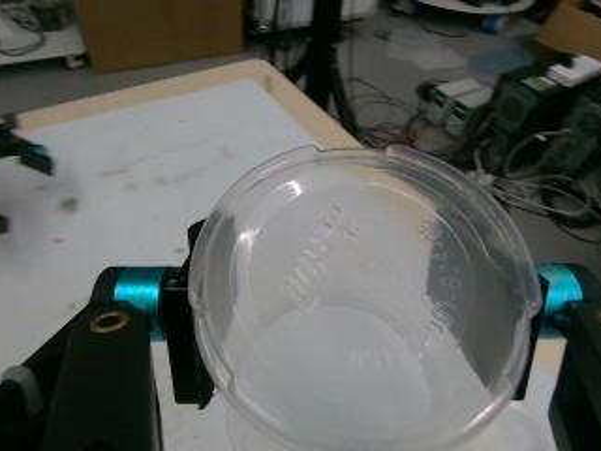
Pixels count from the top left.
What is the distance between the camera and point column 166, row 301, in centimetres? 8.4 centimetres
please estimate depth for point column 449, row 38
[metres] 2.484 metres
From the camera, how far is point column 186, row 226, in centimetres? 47.3 centimetres
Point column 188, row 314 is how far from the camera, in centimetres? 8.5 centimetres
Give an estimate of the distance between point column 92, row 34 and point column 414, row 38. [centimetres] 175.8 centimetres
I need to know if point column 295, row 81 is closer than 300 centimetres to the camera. yes
